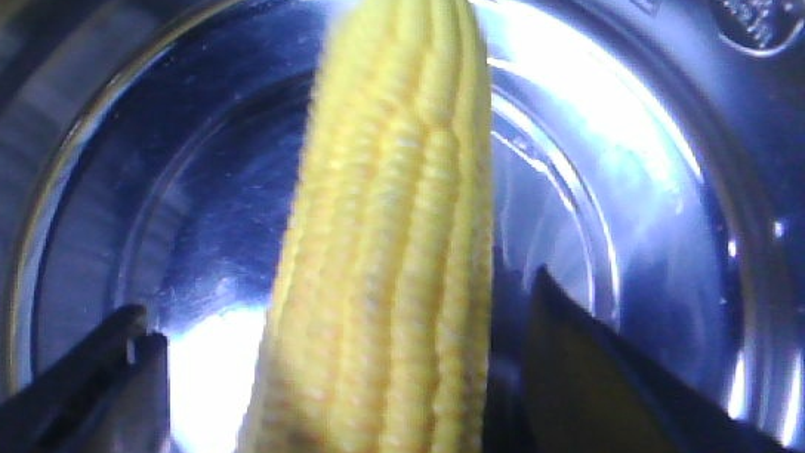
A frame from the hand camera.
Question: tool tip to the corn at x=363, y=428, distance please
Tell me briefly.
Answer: 1.2 cm from the fingertips.

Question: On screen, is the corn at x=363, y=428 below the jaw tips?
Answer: Yes.

